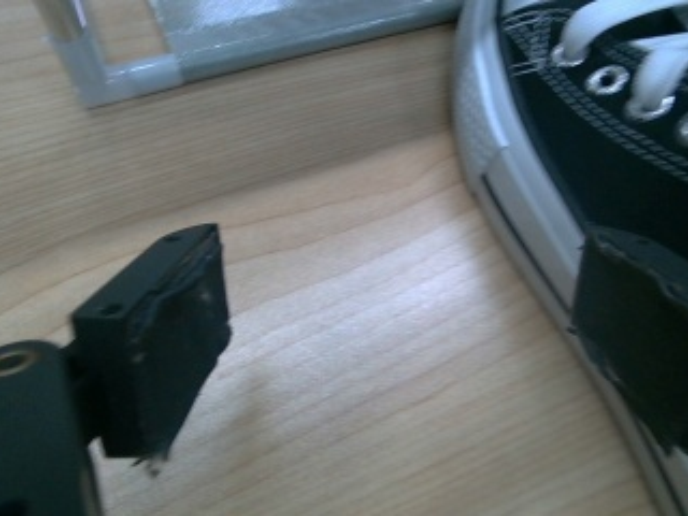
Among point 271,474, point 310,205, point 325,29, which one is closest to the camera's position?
point 271,474

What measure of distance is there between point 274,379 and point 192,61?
12.4 centimetres

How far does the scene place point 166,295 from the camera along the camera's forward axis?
7.9 centimetres

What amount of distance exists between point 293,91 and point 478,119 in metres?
0.074

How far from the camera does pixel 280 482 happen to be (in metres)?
0.120

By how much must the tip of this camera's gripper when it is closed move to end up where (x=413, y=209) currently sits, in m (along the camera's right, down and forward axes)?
(0.013, -0.012, 0.053)

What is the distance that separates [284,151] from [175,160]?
37mm

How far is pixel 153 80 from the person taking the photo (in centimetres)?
17.4

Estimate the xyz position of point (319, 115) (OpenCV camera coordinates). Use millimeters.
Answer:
(-9, -54, 178)

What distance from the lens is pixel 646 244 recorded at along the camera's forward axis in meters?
0.086

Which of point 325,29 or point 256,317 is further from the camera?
point 325,29

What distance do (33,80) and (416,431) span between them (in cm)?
18.1

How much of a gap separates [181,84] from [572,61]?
0.451 ft

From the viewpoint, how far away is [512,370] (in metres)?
0.136

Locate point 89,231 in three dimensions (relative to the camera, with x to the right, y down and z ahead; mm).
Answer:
(-79, -8, 150)

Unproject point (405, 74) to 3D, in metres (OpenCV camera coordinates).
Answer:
(0.025, -0.076, 0.191)

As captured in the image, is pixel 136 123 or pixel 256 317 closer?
pixel 256 317

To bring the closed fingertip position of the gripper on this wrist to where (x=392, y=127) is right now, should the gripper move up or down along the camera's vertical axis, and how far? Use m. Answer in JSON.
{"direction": "up", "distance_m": 0.045}

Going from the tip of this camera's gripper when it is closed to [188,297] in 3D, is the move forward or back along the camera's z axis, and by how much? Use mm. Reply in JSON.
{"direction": "back", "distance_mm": 21}

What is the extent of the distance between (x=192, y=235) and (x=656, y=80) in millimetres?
123

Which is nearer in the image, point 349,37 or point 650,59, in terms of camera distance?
point 650,59

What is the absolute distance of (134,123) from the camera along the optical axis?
170 mm

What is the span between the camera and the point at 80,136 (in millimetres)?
166

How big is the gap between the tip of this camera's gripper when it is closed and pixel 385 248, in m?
0.046

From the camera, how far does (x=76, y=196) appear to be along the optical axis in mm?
155

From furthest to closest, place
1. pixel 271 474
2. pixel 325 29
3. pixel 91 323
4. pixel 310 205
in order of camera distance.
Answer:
pixel 325 29
pixel 310 205
pixel 271 474
pixel 91 323

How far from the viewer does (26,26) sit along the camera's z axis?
0.188 m
